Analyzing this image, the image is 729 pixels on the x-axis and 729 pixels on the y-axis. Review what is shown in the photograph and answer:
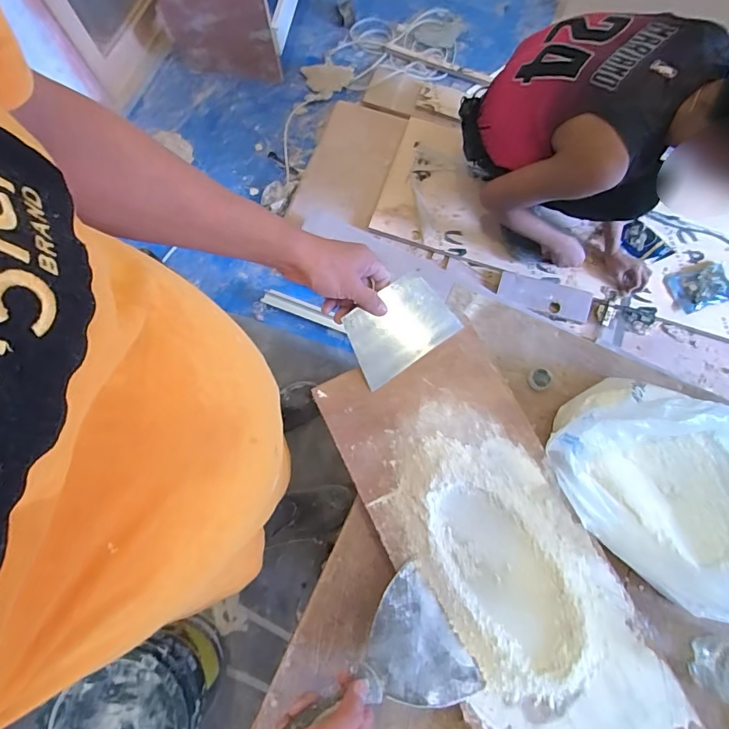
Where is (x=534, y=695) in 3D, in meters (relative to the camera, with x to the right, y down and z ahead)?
(0.191, 0.372, 0.508)

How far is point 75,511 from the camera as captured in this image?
8.21 inches

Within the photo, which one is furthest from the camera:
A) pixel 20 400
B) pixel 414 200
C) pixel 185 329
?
pixel 414 200

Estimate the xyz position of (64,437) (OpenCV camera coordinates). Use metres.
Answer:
(-0.122, 0.030, 0.184)

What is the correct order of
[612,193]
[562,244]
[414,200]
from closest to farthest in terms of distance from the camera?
[612,193] < [562,244] < [414,200]

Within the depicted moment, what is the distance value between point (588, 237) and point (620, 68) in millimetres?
695

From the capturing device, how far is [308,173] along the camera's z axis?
172.0 cm

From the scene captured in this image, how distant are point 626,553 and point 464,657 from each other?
215 millimetres

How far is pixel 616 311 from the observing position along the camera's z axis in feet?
4.86

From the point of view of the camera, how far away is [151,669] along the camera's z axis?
1.01m

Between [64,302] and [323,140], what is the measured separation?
179.1 centimetres

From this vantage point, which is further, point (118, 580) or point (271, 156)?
point (271, 156)

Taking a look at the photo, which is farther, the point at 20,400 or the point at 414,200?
the point at 414,200

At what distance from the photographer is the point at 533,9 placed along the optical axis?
6.407 feet

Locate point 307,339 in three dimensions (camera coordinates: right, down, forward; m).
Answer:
(-0.199, -0.087, 1.580)

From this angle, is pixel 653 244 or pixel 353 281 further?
pixel 653 244

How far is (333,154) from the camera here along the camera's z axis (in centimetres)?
173.4

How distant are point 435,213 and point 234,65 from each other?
3.439 feet

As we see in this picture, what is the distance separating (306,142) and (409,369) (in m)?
1.47

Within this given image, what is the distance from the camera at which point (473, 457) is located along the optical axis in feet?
1.87

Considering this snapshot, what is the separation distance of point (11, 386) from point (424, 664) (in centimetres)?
51.1

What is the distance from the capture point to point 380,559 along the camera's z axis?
572 millimetres

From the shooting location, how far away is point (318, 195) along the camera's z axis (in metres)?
1.69
